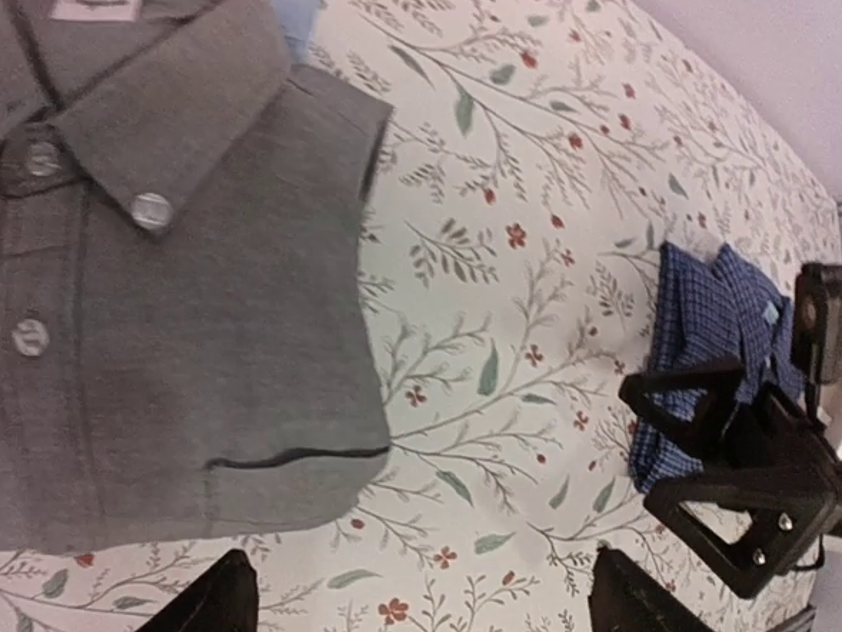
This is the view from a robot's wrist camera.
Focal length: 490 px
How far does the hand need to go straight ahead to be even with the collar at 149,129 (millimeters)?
84 mm
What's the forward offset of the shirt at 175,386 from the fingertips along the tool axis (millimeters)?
64 mm
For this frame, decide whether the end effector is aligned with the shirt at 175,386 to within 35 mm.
no
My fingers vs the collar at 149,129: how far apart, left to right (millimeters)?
left 89 mm
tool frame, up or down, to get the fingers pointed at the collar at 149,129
up
